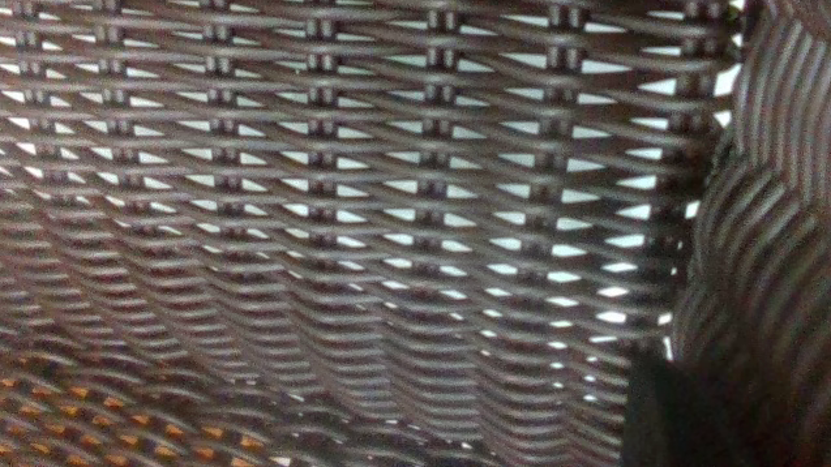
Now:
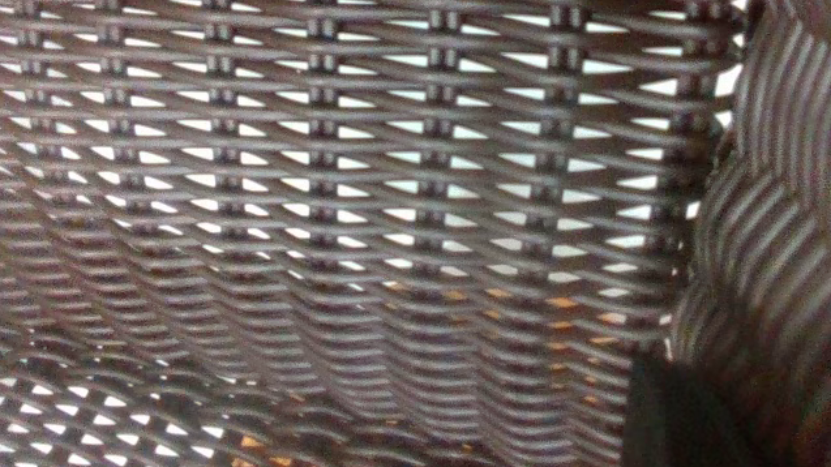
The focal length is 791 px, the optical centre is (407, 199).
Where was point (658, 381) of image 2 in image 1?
on the gripper
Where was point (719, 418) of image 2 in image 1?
on the gripper
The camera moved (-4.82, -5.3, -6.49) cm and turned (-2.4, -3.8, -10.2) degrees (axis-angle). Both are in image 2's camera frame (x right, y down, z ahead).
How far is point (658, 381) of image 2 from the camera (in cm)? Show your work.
In image 1: it moves with the camera, so can't triangulate
Depth by eye ≈ 11.3 cm
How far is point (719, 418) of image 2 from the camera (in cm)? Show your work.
In image 1: it moves with the camera, so can't triangulate
Depth by eye ≈ 10.3 cm
